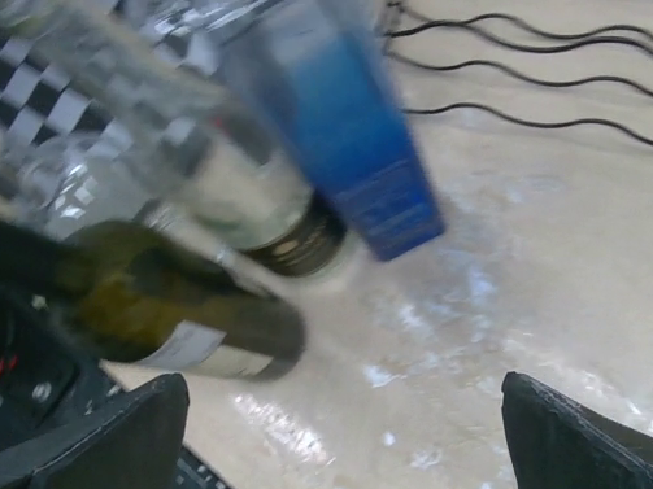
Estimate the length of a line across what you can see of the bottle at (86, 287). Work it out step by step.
Actual size: about 5.9 cm
Edge pixels: (65, 333), (118, 220)
Size in pixels = sqrt((118 - 65)^2 + (333 - 220)^2) = 125 px
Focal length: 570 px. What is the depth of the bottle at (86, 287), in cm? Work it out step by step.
Distance from the camera = focal length * actual size / size in pixels = 570 * 5.9 / 125 = 26.9 cm
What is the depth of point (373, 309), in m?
0.438
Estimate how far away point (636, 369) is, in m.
0.378
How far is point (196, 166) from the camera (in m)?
0.280
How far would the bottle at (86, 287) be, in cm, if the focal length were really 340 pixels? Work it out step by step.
Distance from the camera = focal length * actual size / size in pixels = 340 * 5.9 / 125 = 16.0 cm
